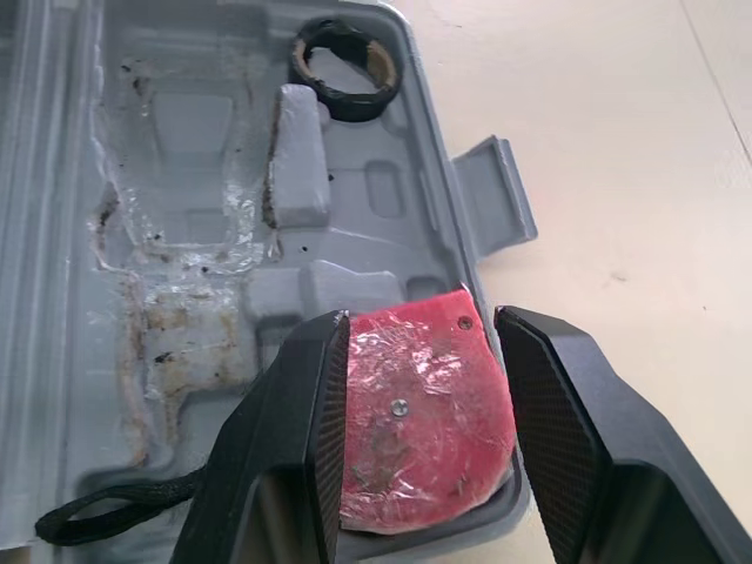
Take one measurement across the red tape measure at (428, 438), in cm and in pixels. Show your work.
Real span ≈ 6.1 cm
Edge pixels: (424, 526), (437, 295)
Apparent span = √((437 - 424)² + (526 - 295)²) = 231 px
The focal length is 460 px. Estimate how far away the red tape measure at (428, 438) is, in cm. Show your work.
Depth = focal length × real span / apparent span = 460 × 6.1 / 231 = 12.1 cm
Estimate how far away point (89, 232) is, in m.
0.13
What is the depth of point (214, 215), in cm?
14.7
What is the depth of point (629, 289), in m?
0.18
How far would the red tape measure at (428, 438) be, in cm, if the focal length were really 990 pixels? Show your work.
Depth = focal length × real span / apparent span = 990 × 6.1 / 231 = 26.1 cm
